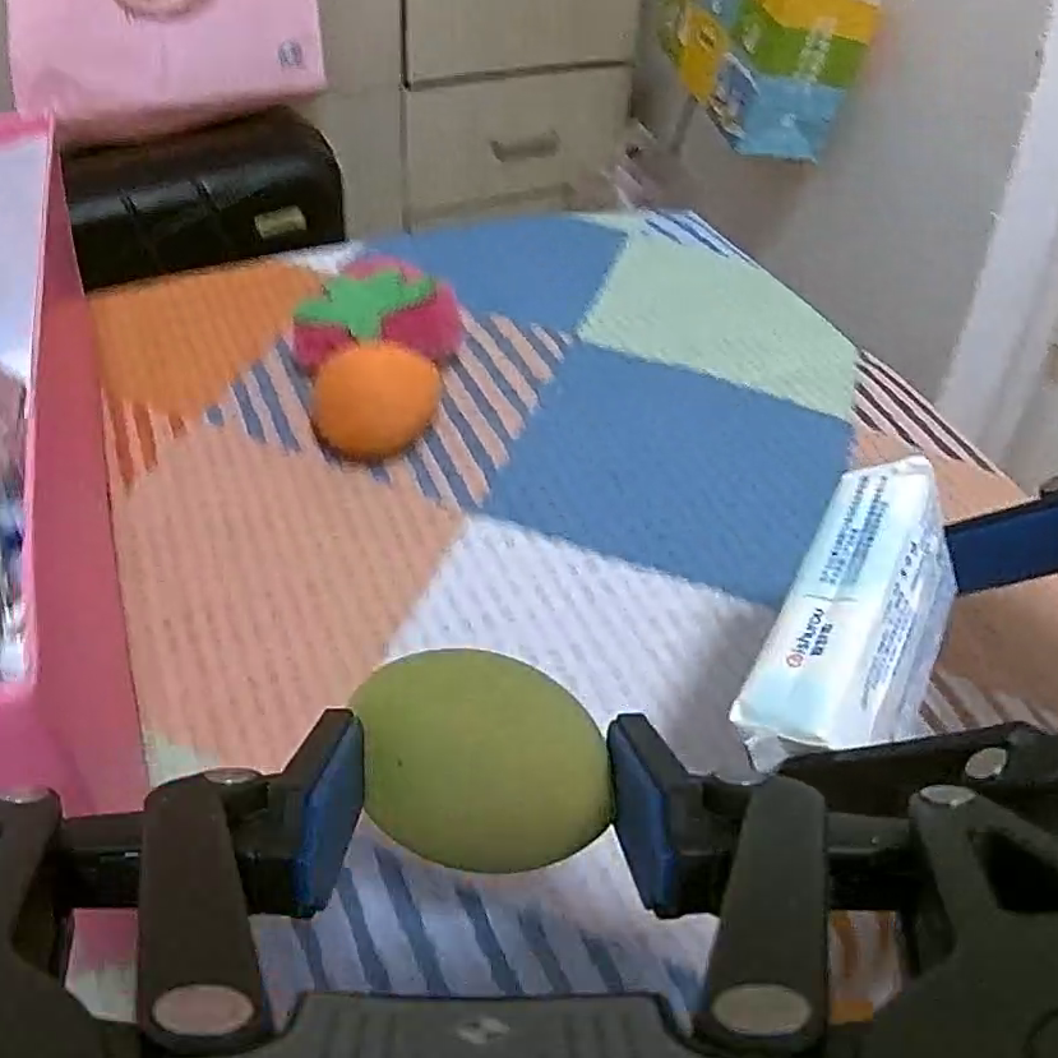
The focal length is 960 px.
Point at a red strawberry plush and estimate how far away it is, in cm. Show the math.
Location: (375, 298)
Endpoints: (294, 319), (458, 305)
Span in pixels = sqrt((458 - 294)**2 + (319 - 305)**2) = 165 px
True span ~ 6.4 cm
Depth = focal length * true span / span in pixels = 960 * 6.4 / 165 = 37.2 cm
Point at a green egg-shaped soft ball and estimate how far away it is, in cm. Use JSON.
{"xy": [481, 758], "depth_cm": 15.4}
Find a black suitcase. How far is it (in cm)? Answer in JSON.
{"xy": [248, 188], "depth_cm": 87.7}
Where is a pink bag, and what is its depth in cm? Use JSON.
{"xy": [162, 3], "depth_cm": 81.1}
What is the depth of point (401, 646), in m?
0.28
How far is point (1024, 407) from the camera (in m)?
0.91
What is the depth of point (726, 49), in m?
0.87
